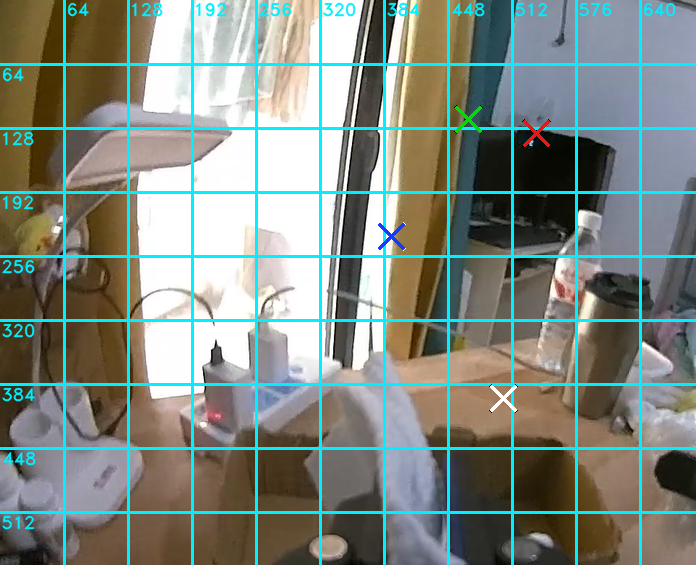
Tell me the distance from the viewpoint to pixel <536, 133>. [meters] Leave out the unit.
1.810
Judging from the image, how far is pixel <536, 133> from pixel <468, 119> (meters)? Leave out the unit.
0.896
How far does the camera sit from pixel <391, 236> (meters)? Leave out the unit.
1.087
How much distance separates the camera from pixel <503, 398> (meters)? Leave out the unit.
0.503
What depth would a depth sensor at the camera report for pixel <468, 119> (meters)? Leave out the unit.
1.120
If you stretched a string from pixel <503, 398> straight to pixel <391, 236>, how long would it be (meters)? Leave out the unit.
0.642
